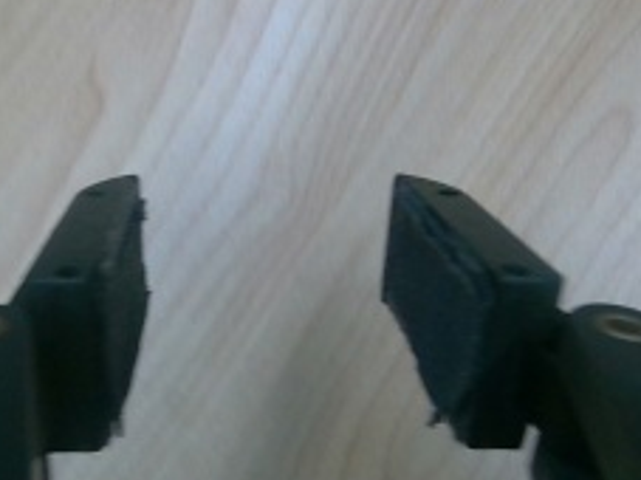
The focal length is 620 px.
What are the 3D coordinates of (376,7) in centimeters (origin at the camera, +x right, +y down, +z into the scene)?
(1.5, -6.4, 17.1)

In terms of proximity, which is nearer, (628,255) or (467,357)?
(467,357)

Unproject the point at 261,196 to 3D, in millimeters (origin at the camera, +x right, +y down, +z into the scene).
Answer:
(-16, -11, 158)

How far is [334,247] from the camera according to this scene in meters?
0.15

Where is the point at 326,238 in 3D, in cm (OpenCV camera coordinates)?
(0.1, 0.0, 15.4)

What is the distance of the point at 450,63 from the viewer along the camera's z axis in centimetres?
16.5

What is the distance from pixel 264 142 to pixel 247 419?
71mm

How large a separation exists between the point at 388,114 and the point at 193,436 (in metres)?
0.09

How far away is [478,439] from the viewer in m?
0.09

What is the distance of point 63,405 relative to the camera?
0.251 ft

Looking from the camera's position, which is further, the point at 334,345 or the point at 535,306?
the point at 334,345

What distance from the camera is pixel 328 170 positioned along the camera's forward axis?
0.16 metres

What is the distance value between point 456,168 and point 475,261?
0.08m

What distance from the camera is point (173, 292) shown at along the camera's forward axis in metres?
0.15

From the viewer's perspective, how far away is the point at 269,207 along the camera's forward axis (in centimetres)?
15.7

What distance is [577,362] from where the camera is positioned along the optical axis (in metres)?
0.07

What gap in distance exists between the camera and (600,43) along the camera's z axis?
0.16 meters

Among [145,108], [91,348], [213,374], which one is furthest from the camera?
[145,108]

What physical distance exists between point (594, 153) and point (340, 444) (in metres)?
0.09

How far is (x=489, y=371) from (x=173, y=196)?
102 mm

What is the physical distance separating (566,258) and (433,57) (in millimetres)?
60

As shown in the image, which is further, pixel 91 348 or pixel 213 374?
pixel 213 374

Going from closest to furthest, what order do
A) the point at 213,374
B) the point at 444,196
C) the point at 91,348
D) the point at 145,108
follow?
1. the point at 91,348
2. the point at 444,196
3. the point at 213,374
4. the point at 145,108
